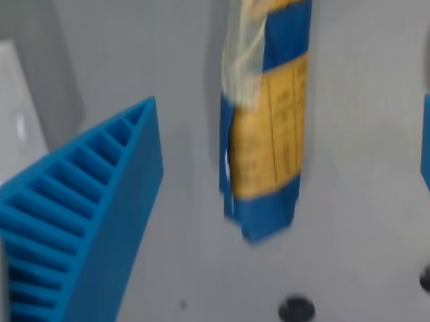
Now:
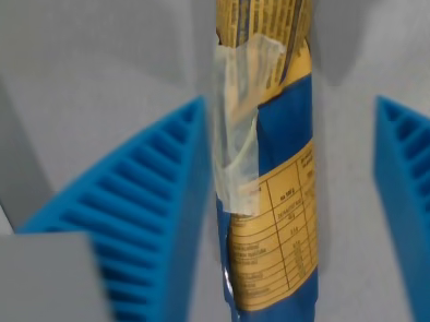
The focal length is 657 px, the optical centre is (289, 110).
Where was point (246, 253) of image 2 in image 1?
[244, 142]
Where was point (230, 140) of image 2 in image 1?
[242, 36]
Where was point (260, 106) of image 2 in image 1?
[269, 12]
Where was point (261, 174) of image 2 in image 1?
[264, 71]
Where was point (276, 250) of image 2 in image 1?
[269, 146]
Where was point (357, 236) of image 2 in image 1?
[335, 151]
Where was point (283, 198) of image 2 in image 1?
[279, 99]
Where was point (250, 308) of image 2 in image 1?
[242, 194]
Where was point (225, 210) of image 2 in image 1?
[230, 100]
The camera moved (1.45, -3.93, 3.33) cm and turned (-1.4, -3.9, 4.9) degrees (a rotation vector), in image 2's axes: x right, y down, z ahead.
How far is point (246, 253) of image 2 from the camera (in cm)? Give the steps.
In image 1: (244, 142)
Lens distortion: small
Corrected for the turn = (244, 142) rotated by (1.4, 3.9, -4.9) degrees = (291, 128)
Parallax in y = 128 - 253 = -125 px
Pixels from centre = 128 - 110 = 18 px
Depth = (focal length × move down - pixels from centre × move ahead) / parallax = (657 × (-3.93) - 18 × 3.33) / (-125) = (-2582.01 - 59.94) / (-125) = -2641.95 / (-125) = 21.1 cm
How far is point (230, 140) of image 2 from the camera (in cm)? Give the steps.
In image 1: (242, 36)
Lens distortion: small
Corrected for the turn = (242, 36) rotated by (1.4, 3.9, -4.9) degrees = (280, 22)
Parallax in y = 22 - 140 = -118 px
Pixels from centre = 22 - 110 = -88 px
Depth = (focal length × move down - pixels from centre × move ahead) / parallax = (657 × (-3.93) - (-88) × 3.33) / (-118) = (-2582.01 - (-293.04)) / (-118) = -2288.97 / (-118) = 19.4 cm
